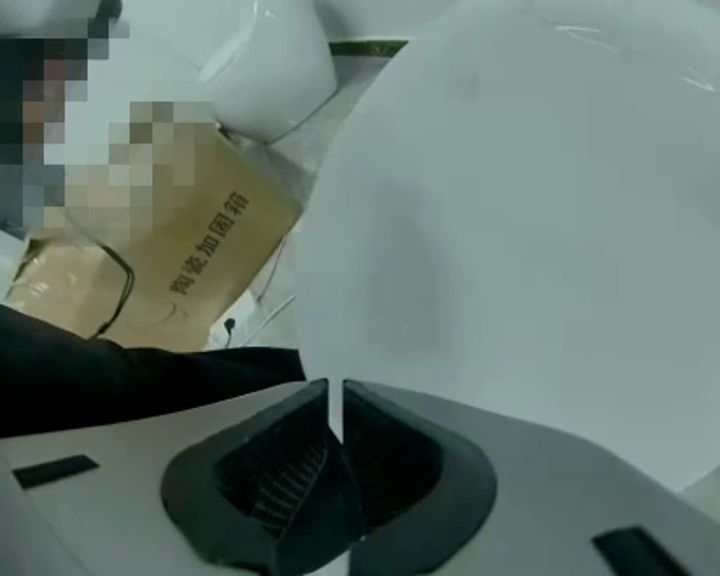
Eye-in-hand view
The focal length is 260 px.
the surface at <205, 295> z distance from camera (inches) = 29.8
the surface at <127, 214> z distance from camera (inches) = 19.5
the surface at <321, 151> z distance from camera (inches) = 36.3
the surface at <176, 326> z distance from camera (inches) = 29.4
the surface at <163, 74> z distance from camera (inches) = 36.6
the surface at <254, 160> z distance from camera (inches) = 44.6
